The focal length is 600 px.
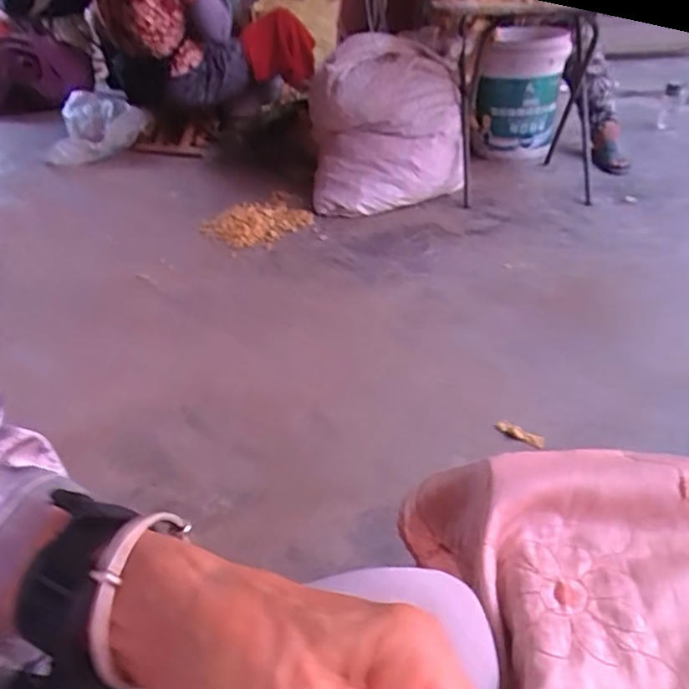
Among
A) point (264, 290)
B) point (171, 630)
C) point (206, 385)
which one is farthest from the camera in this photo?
point (264, 290)

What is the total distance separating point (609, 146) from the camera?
6.324ft

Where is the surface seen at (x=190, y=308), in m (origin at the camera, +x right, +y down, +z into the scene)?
(-0.325, -0.075, 1.273)

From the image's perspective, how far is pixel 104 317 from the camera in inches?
49.37

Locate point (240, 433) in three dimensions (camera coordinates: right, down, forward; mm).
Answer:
(-167, 143, 972)

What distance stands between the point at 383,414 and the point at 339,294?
1.429 feet

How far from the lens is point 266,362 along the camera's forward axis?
3.736ft

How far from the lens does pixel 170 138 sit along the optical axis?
2046mm

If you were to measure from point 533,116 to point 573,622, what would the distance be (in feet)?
6.670

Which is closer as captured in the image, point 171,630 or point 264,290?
point 171,630

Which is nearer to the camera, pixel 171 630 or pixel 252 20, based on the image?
pixel 171 630

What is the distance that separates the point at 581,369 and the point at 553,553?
2.963 feet

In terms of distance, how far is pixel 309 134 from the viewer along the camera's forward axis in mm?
1723

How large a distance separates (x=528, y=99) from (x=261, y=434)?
1479mm

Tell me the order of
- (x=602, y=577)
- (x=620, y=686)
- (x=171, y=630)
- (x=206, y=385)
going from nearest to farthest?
(x=171, y=630) → (x=620, y=686) → (x=602, y=577) → (x=206, y=385)

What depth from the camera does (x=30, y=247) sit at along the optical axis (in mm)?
1694

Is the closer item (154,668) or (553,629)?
(154,668)

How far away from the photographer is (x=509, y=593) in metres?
0.315

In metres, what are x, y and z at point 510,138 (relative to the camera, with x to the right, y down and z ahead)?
(0.553, -0.687, 2.015)

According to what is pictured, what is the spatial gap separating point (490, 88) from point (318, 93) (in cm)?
49.1

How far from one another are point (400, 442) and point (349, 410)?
12.1cm

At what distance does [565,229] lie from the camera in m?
1.635

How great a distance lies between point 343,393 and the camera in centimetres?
103.0
